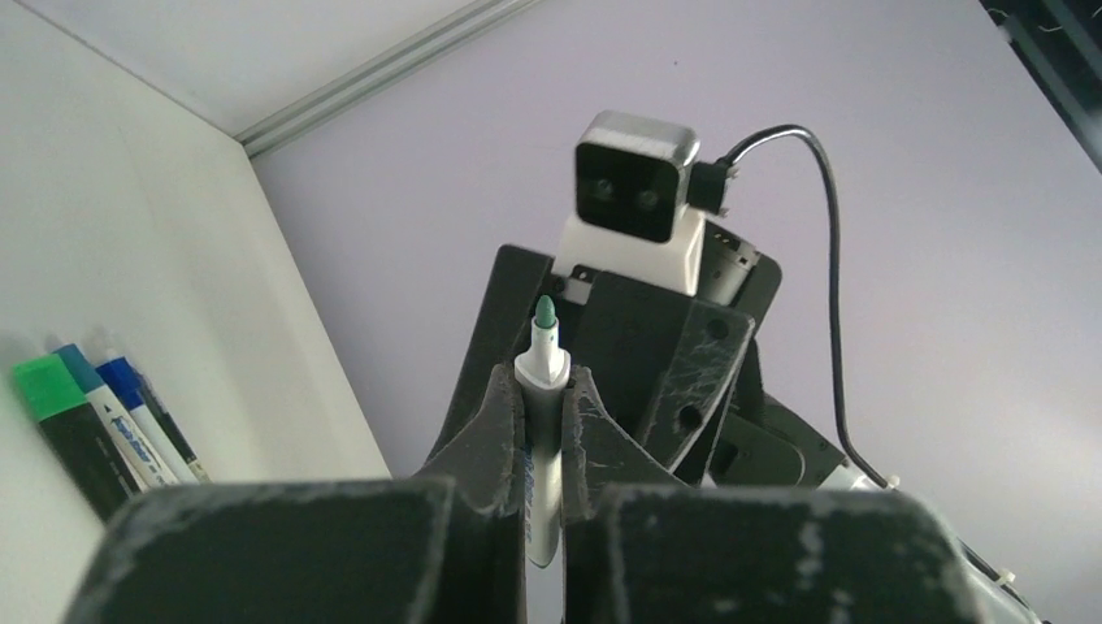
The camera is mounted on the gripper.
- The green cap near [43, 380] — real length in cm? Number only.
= 3.1
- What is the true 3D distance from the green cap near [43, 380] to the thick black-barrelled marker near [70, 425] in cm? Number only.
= 2.8
